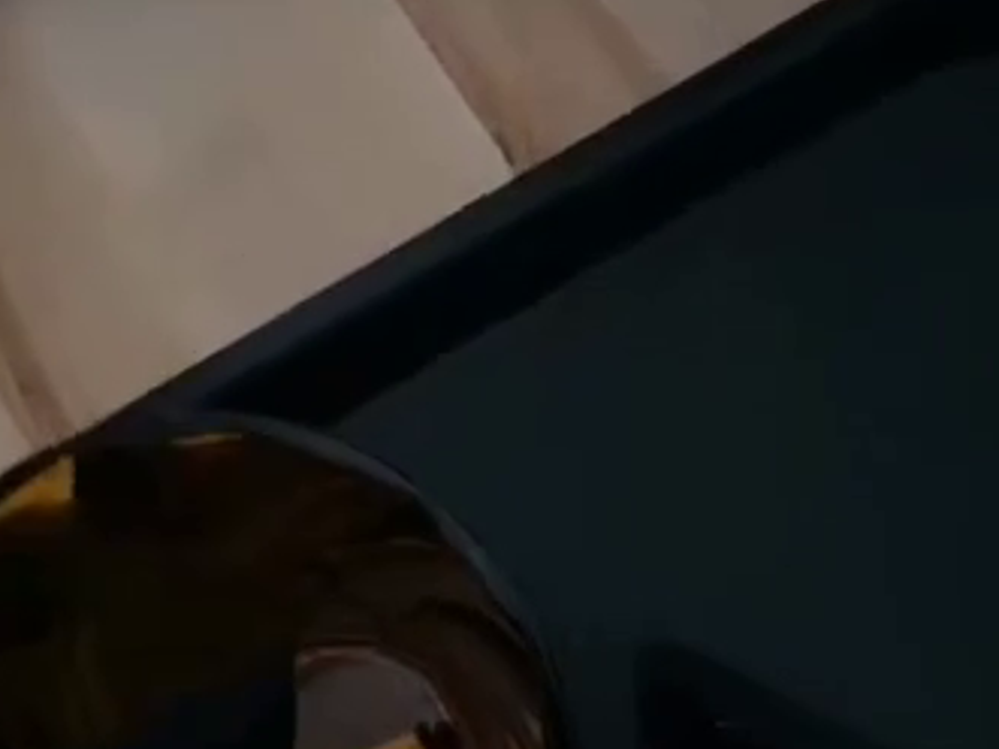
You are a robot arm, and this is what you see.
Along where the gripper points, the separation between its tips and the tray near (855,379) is 5in.
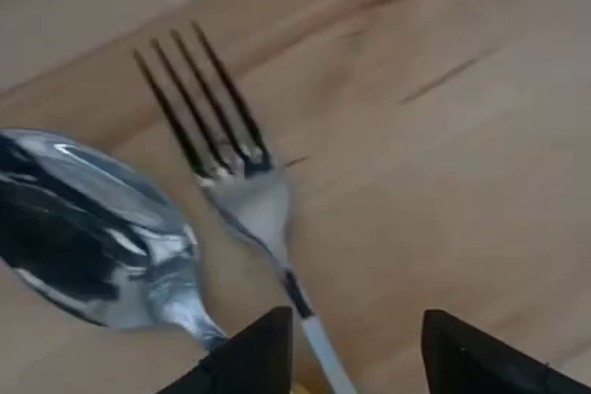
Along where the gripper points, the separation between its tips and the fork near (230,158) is 1in.
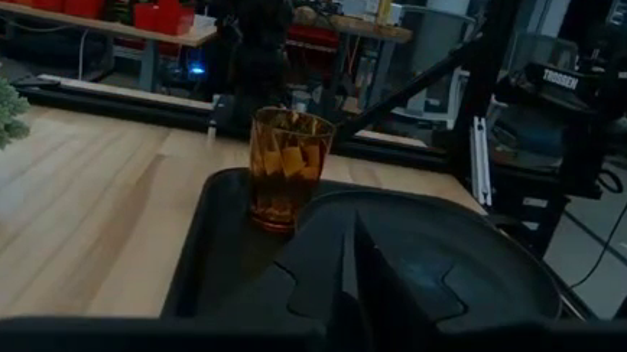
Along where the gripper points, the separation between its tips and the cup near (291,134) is 13in.
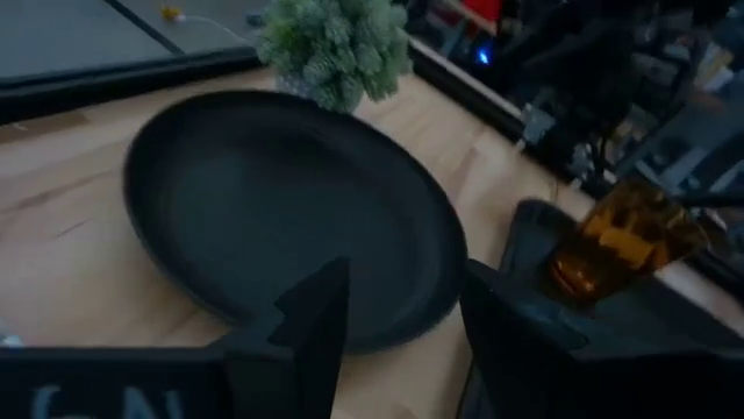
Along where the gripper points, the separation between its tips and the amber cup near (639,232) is 8in.
